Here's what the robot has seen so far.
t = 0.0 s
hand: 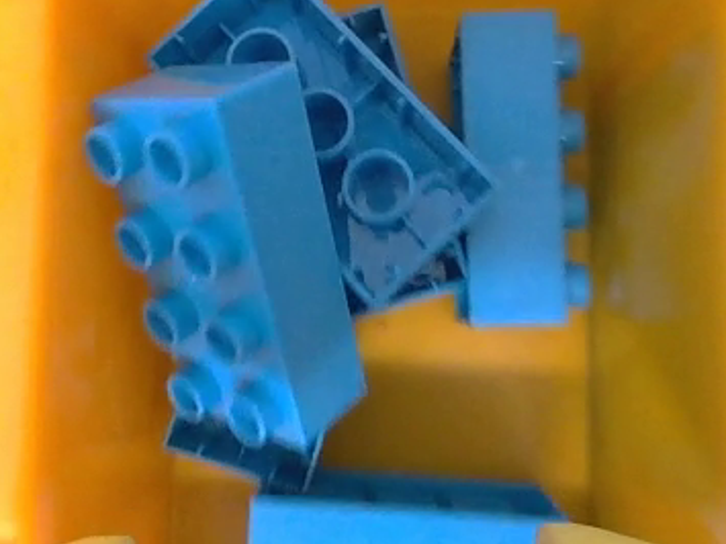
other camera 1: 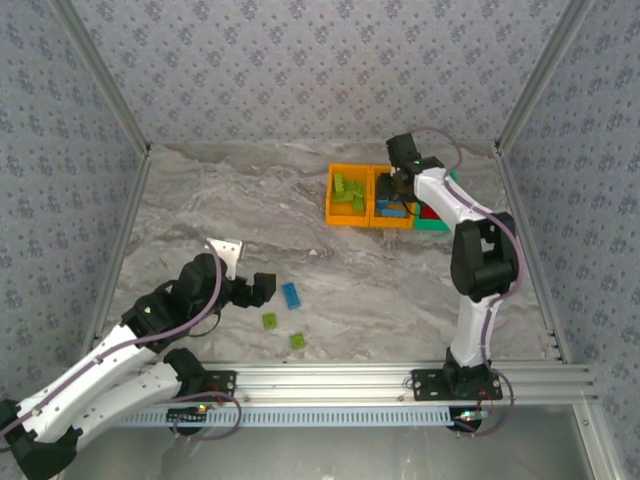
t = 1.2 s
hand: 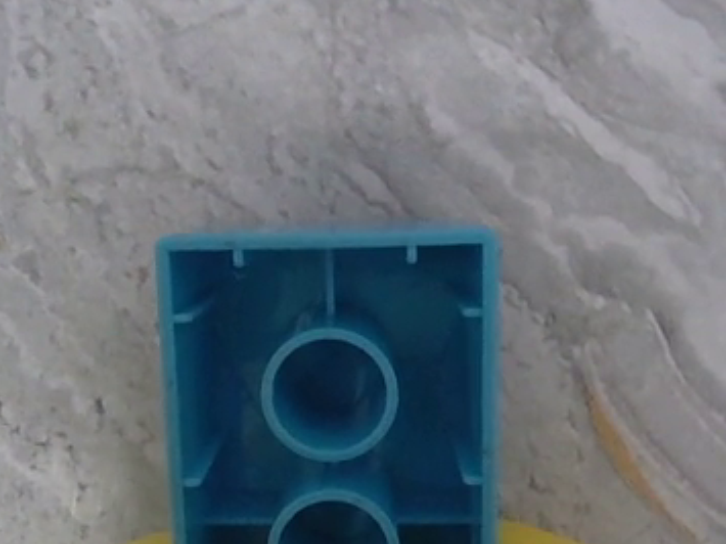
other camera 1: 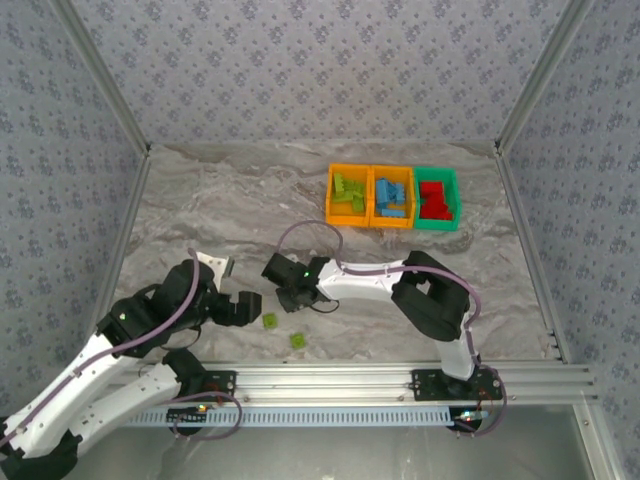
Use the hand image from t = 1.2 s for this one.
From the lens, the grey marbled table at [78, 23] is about 9.6 cm away.
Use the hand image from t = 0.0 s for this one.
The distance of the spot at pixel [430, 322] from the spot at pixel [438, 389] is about 1.6 cm.
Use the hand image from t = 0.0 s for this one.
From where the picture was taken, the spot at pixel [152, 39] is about 15.7 cm away.
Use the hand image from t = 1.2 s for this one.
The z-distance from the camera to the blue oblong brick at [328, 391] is 9.1 cm.
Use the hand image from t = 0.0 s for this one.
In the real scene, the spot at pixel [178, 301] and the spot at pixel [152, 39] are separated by 5.7 cm, point to point.
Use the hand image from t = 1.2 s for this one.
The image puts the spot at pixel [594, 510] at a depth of 10.0 cm.
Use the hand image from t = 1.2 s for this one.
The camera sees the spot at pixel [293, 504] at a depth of 8.0 cm.
